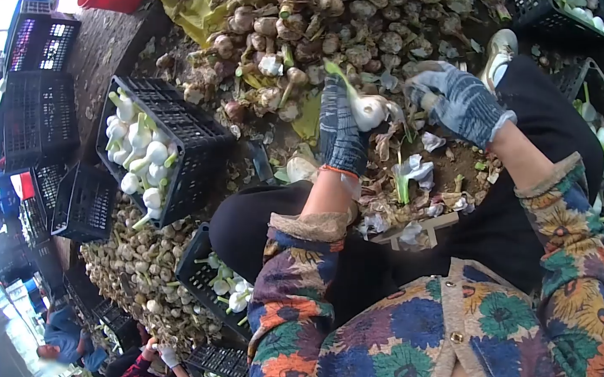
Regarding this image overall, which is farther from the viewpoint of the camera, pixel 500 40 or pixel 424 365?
pixel 500 40

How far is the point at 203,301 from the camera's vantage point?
71.6 cm

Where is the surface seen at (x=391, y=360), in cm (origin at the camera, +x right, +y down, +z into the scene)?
(8.1, 16.0, 19.0)

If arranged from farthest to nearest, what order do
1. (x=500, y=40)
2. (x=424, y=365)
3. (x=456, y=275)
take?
(x=500, y=40) > (x=456, y=275) > (x=424, y=365)

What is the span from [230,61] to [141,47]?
21.27 inches

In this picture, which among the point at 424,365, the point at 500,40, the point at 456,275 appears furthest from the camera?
the point at 500,40

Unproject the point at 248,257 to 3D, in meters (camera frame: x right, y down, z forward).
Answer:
(-0.079, 0.102, 0.369)

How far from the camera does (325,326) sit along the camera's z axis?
1.045 feet

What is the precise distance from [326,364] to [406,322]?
9.2 centimetres

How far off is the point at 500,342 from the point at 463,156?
1.869 ft

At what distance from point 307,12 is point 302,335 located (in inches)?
25.34

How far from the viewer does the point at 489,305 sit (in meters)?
0.202

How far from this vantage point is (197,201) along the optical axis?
0.831 metres

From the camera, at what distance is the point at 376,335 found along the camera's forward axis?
229mm

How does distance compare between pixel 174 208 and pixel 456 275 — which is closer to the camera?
pixel 456 275

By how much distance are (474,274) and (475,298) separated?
0.124 meters

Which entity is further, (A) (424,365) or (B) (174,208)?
(B) (174,208)

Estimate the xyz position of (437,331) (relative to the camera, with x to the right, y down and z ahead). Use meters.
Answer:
(0.134, 0.144, 0.203)

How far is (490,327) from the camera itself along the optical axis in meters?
0.177

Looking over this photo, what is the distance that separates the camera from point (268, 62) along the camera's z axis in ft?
1.891

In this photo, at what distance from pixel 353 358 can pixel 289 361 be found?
0.065 m

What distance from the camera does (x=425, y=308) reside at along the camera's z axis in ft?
0.787

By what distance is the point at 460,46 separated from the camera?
0.526 meters
